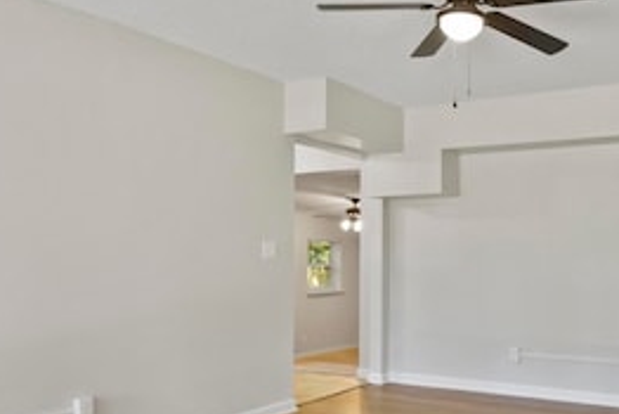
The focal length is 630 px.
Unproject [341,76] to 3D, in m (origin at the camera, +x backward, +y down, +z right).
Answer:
(-4.67, -0.92, 0.27)

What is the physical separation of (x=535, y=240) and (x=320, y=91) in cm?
211

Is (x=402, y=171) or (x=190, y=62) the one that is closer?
(x=190, y=62)

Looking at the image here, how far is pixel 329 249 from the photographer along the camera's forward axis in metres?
9.79

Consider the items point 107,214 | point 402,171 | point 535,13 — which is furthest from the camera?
point 402,171

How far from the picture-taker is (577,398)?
4.69 meters

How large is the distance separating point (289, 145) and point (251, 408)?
6.31 feet

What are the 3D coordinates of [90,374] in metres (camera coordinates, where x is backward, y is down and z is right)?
(-3.74, 0.93, -1.12)

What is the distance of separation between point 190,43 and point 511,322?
323 centimetres

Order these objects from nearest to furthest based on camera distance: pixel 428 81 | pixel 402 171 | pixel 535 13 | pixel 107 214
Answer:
pixel 535 13 → pixel 107 214 → pixel 428 81 → pixel 402 171

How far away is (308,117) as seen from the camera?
4728 mm

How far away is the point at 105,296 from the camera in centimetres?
383

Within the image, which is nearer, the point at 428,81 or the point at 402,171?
the point at 428,81

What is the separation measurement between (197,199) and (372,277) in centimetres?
214

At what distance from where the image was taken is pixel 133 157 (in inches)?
157

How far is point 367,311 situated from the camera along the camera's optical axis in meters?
5.91

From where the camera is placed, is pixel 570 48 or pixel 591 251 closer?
pixel 570 48

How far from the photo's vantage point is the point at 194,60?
170 inches

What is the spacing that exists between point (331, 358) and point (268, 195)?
4.18m

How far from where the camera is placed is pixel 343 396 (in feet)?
17.6

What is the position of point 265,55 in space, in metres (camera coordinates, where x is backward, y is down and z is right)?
(-4.29, -0.95, -0.22)

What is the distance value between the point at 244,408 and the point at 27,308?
1638mm

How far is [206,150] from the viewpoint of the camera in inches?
172
